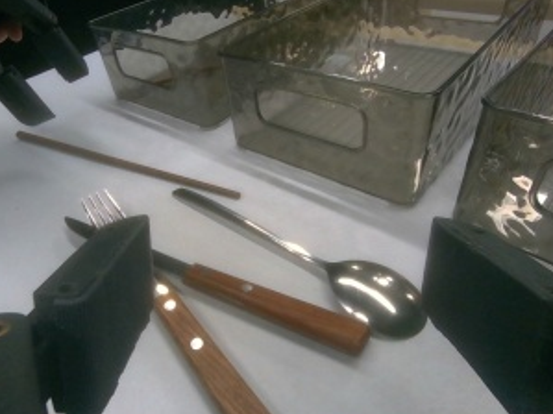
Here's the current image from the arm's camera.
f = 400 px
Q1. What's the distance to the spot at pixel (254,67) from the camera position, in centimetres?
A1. 26.2 centimetres.

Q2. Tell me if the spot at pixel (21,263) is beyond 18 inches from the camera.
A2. No.

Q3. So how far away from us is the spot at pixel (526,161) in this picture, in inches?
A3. 7.5 inches.

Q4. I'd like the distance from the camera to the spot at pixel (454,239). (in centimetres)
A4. 8.9 centimetres.

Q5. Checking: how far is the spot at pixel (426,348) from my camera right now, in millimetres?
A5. 186 millimetres.

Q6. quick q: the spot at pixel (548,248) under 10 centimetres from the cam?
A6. No.

